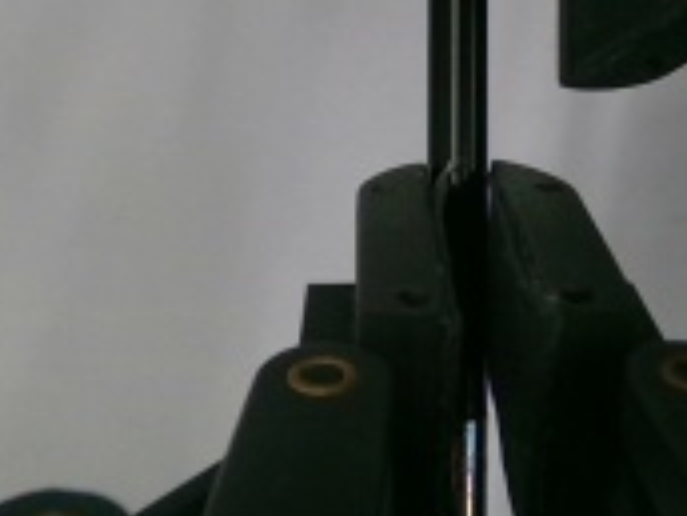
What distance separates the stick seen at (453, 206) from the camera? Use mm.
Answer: The depth of the stick seen at (453, 206) is 88mm.
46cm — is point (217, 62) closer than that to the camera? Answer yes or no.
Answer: yes
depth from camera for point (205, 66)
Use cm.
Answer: The depth of point (205, 66) is 22.6cm.
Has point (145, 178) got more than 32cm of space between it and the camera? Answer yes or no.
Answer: no
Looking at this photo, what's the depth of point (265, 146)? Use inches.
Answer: Point (265, 146) sits 8.7in from the camera.
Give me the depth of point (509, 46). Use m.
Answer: Point (509, 46) sits 0.216m from the camera.
